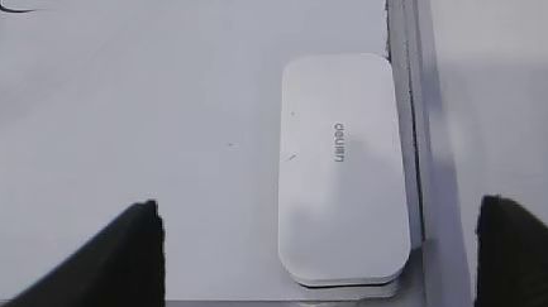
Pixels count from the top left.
Euclidean distance, fingertips → the blackboard @ 170,81?

28.1 cm

Euclidean distance, fingertips → the eraser @ 339,167?

19.2 cm

